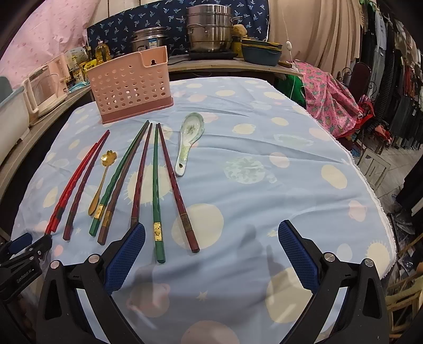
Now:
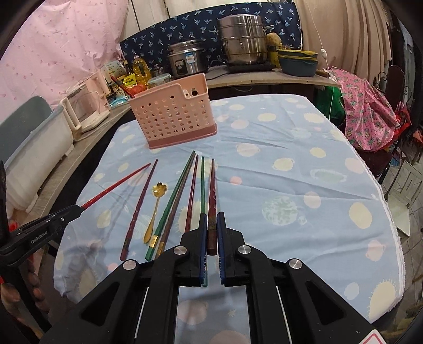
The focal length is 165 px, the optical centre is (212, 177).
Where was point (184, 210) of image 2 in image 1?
[135, 175]
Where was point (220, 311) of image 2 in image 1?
[187, 296]
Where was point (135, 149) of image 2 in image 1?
[88, 126]
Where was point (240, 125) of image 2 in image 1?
[197, 98]
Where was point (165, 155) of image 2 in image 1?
[117, 128]
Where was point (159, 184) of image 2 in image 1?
[108, 152]
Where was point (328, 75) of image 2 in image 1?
[290, 66]
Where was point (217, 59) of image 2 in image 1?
[179, 48]
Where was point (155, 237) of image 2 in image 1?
[101, 206]
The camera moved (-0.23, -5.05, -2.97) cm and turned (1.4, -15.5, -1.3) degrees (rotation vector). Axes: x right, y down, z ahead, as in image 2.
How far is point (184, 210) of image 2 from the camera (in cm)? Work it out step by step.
Same point in image 1: (135, 175)
Lens distortion: too large to triangulate
Estimated depth: about 25.2 cm
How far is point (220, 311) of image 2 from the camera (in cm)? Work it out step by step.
Same point in image 1: (187, 296)
Lens distortion: too large to triangulate
Estimated depth: about 13.9 cm
